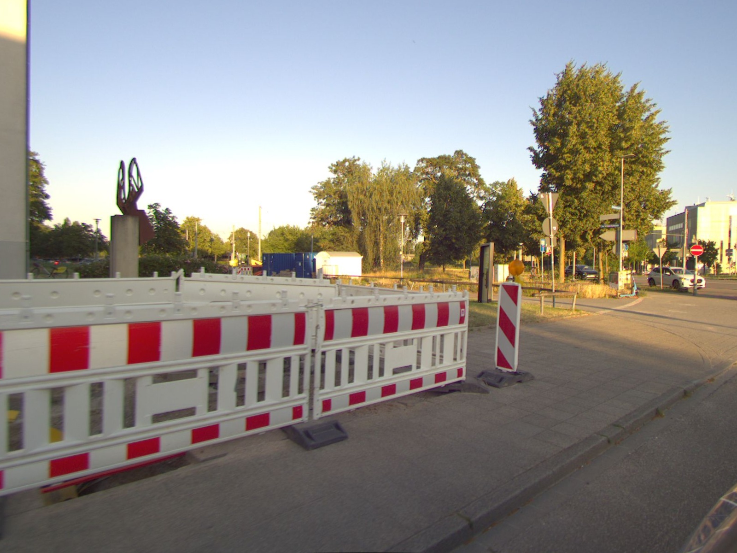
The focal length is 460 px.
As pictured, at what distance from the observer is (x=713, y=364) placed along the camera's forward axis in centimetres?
705

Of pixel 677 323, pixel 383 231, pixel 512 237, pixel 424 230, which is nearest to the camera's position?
pixel 677 323

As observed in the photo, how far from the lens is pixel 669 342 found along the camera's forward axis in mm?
8808

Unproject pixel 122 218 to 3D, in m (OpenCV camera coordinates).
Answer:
(-8.14, -1.85, 15.08)

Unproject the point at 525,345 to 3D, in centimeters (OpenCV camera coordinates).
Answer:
(273, 115, 796)

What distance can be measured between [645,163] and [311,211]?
128 ft

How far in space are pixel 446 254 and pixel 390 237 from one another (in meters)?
5.90

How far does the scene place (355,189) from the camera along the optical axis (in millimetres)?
44699

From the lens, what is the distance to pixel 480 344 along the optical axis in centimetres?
790

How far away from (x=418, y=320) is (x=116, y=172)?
604 inches

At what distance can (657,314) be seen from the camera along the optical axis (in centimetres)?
1358

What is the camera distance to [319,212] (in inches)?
2194

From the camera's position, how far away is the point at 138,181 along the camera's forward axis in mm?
14758

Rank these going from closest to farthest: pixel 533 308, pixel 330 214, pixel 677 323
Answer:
pixel 677 323
pixel 533 308
pixel 330 214

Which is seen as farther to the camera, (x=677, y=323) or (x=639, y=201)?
(x=639, y=201)

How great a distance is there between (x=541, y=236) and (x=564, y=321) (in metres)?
14.7

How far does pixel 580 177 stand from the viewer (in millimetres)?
23898

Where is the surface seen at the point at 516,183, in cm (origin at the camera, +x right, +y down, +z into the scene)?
(1775, -1080, 5497)

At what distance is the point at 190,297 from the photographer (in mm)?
5931

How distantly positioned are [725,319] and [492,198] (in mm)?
40291

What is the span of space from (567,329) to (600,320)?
2.82m

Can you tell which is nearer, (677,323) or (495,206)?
(677,323)

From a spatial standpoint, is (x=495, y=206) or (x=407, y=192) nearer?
(x=407, y=192)
